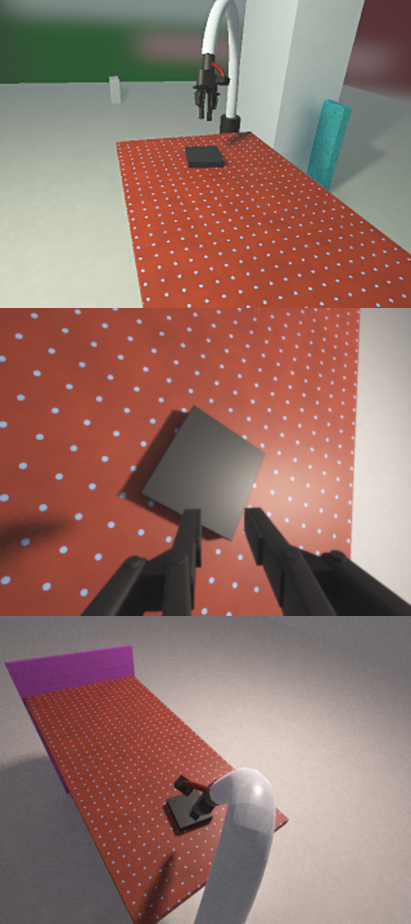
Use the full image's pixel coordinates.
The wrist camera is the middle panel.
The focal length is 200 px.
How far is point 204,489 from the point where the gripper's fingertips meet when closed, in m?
0.10

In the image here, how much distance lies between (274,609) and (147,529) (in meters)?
0.18

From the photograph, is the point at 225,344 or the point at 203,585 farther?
the point at 225,344

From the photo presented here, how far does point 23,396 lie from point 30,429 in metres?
0.03

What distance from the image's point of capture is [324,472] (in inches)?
12.05

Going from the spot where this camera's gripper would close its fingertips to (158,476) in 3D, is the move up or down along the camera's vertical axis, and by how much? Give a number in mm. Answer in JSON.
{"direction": "up", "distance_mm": 19}

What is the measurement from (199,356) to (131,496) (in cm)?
20.1

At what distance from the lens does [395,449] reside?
1.60m

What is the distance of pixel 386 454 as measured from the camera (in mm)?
1542

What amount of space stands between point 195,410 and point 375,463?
1.78 m

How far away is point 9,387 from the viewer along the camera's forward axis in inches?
7.23

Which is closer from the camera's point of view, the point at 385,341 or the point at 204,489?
the point at 204,489

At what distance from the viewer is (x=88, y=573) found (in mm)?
177

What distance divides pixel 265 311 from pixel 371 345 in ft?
7.18

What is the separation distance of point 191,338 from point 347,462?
314 mm

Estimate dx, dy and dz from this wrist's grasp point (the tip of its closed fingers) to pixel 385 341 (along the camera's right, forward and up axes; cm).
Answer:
(173.1, 179.9, 119.2)

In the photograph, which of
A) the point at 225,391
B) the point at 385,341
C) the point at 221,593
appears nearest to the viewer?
the point at 221,593

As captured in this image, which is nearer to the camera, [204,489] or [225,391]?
[204,489]

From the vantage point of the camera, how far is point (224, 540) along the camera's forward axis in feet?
0.74

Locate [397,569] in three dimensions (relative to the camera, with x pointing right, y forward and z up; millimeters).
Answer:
(1288, 1325, -723)

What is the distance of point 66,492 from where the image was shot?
0.18m

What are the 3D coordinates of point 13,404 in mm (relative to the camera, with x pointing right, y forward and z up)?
(-176, 182, 53)

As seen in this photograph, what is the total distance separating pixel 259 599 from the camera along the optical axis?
0.23 metres

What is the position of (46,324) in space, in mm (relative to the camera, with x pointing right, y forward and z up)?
(-166, 206, 143)

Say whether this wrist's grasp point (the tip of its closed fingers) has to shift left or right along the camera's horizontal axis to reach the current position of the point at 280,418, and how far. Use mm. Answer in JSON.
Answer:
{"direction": "right", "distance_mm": 103}

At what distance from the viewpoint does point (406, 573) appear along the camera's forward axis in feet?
4.42

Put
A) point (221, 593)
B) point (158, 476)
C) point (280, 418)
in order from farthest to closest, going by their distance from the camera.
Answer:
point (280, 418), point (221, 593), point (158, 476)
